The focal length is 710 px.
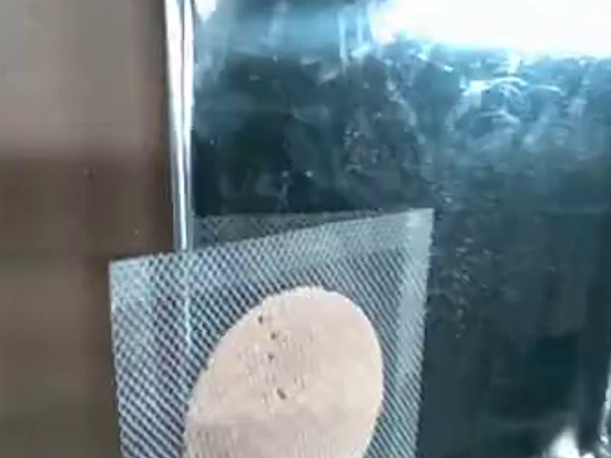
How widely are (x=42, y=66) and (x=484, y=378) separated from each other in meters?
0.201

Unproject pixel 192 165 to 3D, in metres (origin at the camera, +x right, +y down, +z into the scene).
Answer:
(-0.035, -0.019, 0.214)

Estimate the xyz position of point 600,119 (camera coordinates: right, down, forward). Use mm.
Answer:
(108, -40, 284)

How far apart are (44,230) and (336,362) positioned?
10.5 centimetres

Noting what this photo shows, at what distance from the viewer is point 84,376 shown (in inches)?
8.40

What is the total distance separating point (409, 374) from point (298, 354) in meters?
0.058

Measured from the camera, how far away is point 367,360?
0.250 m

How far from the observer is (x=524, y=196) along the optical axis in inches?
10.87

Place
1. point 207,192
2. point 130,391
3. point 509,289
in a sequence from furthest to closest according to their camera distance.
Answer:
1. point 509,289
2. point 207,192
3. point 130,391

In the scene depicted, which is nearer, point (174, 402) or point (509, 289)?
point (174, 402)

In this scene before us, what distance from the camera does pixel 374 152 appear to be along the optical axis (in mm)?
243

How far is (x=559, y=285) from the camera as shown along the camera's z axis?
29.3 cm

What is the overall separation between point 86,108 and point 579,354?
22.3cm

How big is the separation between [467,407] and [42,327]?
0.557 ft

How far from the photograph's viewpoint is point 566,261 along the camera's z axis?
292 mm

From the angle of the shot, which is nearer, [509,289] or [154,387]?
[154,387]

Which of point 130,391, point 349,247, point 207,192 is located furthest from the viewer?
point 349,247

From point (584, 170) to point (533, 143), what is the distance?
28mm

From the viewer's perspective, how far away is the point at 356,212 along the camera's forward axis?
0.245 meters

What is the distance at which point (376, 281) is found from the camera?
25.0 cm

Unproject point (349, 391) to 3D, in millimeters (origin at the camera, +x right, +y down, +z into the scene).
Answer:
(15, 57, 246)

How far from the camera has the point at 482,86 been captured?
0.257 meters

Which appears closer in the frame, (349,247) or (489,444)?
(349,247)
